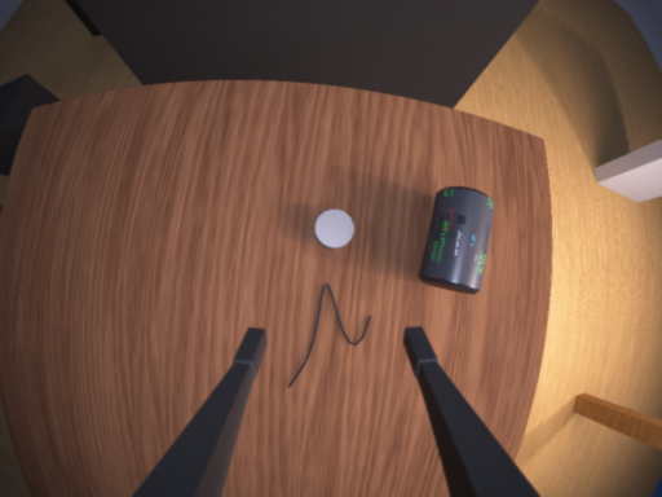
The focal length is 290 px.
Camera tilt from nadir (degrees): 7
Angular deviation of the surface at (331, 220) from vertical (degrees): 90
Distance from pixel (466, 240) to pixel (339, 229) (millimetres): 139
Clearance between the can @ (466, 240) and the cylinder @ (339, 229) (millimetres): 84
